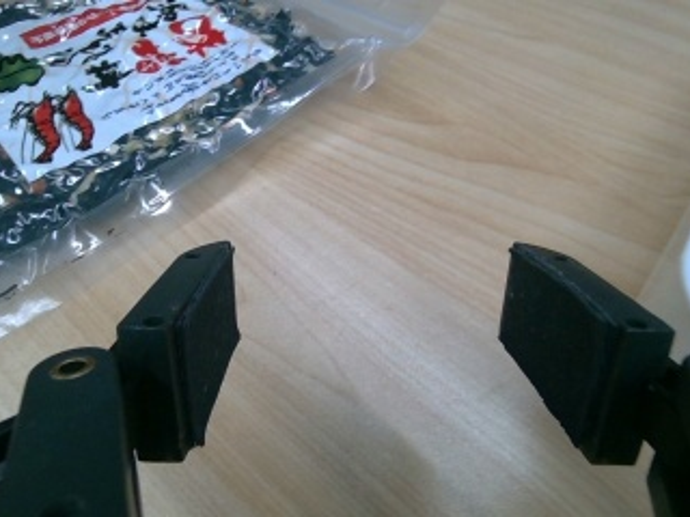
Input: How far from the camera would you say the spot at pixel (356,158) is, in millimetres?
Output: 202 mm
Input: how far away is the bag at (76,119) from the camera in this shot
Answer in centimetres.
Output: 18.3 cm
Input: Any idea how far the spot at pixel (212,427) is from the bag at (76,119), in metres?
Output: 0.135 m
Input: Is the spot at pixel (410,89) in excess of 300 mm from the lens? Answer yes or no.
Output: no
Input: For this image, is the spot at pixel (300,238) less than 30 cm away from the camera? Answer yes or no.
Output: yes
